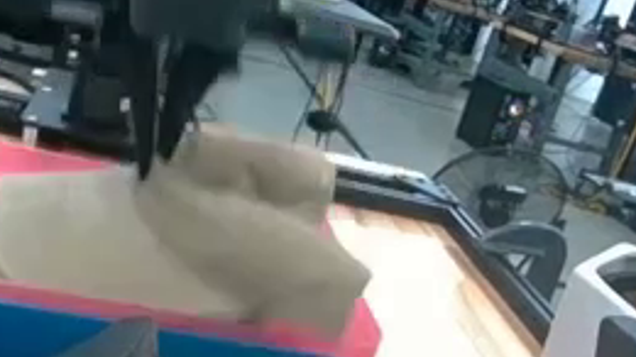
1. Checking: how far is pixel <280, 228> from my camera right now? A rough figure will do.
0.41 m
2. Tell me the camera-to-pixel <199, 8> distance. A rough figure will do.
0.34 m
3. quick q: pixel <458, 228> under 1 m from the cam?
yes
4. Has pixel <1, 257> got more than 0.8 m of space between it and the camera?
no
